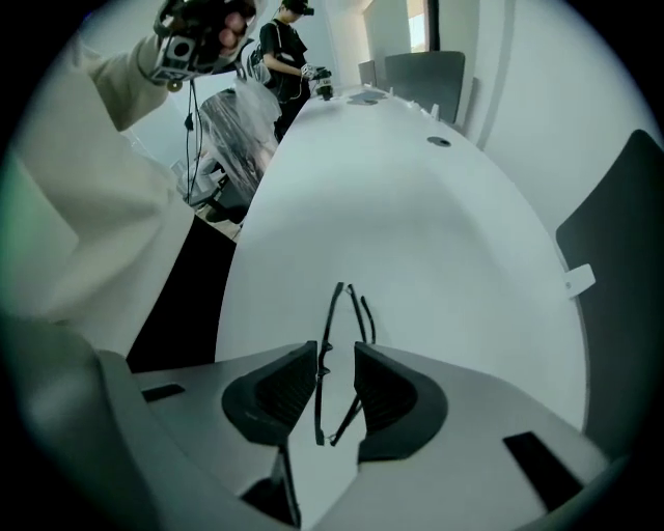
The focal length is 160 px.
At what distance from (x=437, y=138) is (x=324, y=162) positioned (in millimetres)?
341

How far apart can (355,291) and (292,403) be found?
135 mm

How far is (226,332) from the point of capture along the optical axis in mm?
189

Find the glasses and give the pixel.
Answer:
(324, 354)

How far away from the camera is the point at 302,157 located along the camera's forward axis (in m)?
0.370

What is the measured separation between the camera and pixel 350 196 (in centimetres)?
26.2

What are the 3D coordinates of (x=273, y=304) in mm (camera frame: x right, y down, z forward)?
(-81, 52, 198)

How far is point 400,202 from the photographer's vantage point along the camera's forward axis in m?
0.236

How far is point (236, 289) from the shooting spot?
21.8 cm

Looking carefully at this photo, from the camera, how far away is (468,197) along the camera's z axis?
0.715ft

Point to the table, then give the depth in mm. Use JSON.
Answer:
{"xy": [416, 228], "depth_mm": 209}

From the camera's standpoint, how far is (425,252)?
0.191 meters

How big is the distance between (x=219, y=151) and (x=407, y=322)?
81.8cm

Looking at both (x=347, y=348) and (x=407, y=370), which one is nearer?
(x=407, y=370)

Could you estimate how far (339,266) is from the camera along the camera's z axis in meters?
0.205

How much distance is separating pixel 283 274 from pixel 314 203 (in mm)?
140

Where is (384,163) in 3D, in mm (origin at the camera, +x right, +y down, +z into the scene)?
(107, -221, 294)

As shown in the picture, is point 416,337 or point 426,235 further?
point 426,235

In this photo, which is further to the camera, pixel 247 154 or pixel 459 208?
pixel 247 154
